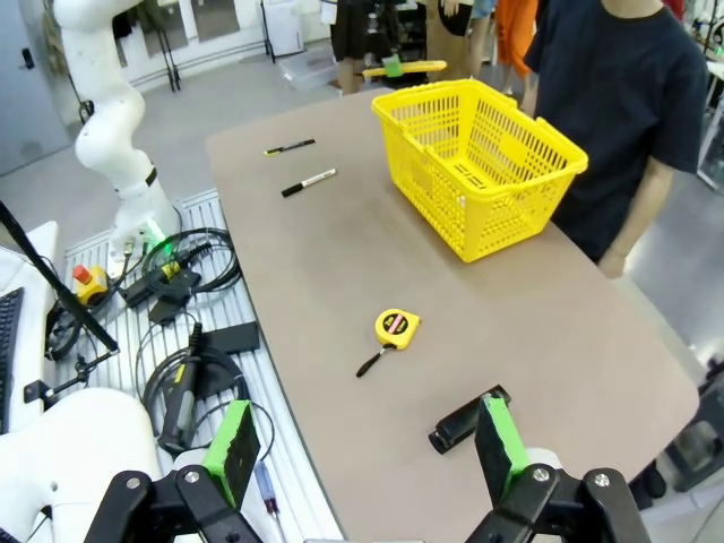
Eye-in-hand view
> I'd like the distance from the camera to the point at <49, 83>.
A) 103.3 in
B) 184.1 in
A) 103.3 in
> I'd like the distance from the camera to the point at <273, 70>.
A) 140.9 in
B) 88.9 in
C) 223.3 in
A) 140.9 in
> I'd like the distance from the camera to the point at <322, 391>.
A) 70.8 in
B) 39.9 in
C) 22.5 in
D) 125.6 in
C) 22.5 in
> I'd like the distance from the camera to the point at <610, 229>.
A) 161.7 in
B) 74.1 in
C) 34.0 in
C) 34.0 in
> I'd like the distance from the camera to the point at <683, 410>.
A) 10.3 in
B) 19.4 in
B) 19.4 in
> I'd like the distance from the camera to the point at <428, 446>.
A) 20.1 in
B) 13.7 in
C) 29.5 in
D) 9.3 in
A) 20.1 in
